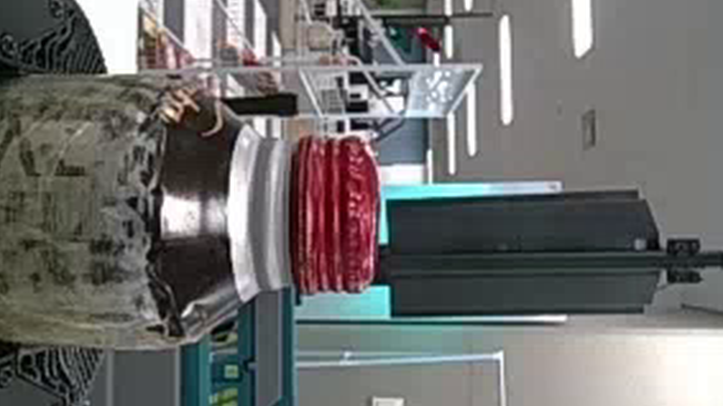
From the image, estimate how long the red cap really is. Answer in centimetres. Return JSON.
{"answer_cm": 4.0}

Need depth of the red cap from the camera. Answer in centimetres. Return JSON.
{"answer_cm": 13.4}

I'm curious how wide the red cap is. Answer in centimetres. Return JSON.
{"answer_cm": 2.1}

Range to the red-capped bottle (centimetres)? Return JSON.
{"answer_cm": 11.6}

